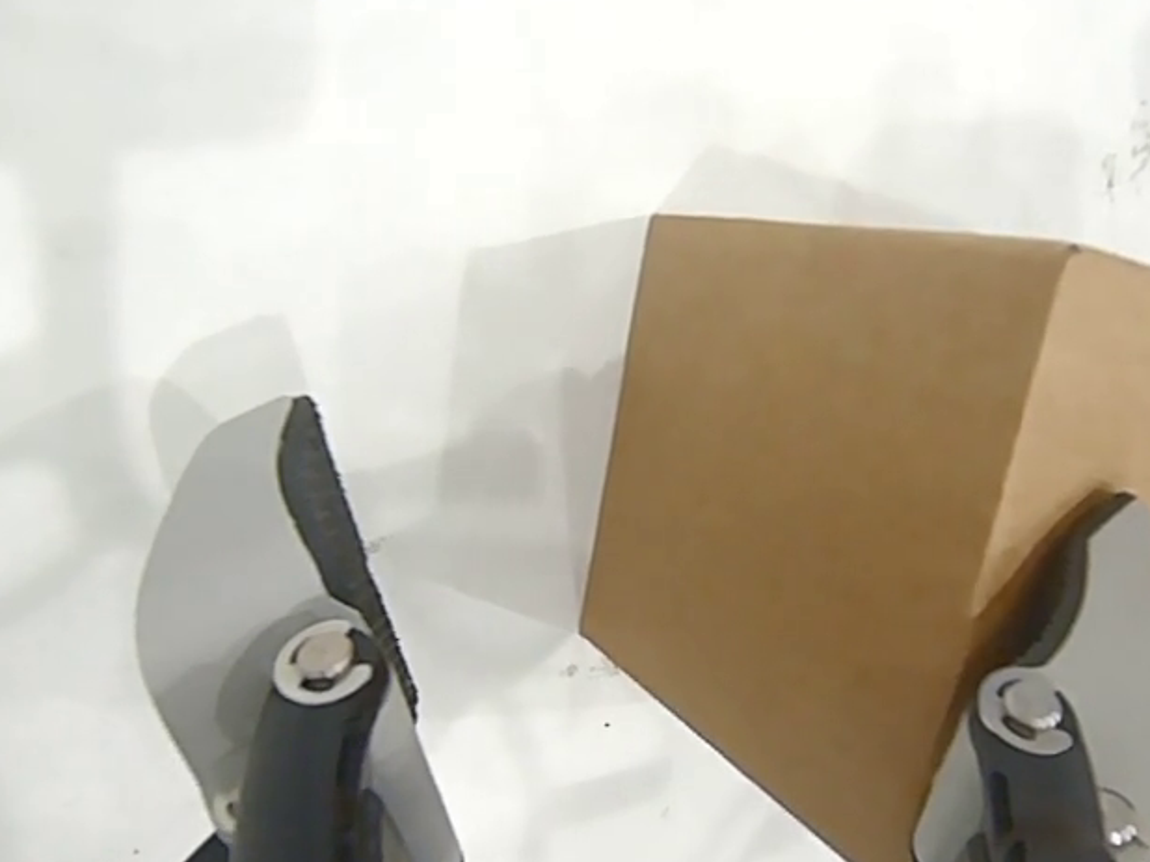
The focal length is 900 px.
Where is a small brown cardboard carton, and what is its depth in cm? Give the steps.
Position in the image: (855, 438)
Edges: (805, 821), (1011, 238)
Apparent span = √((1011 - 805)² + (821 - 238)²) = 618 px
Physical span ≈ 8.0 cm
Distance = focal length · physical span / apparent span = 900 · 8.0 / 618 = 11.7 cm
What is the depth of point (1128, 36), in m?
0.21
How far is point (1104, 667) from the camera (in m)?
0.09
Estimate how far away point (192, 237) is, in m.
0.11
